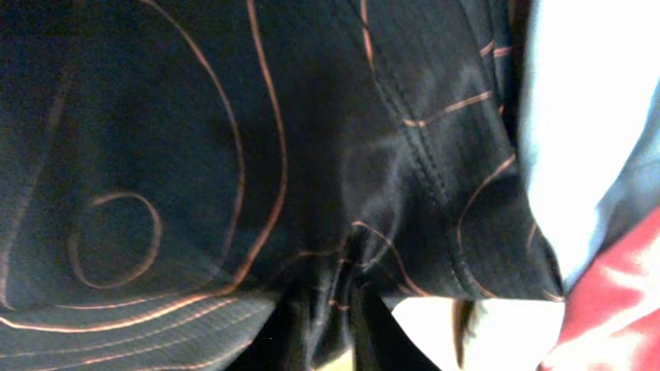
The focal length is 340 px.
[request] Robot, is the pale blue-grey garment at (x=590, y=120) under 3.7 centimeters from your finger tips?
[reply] no
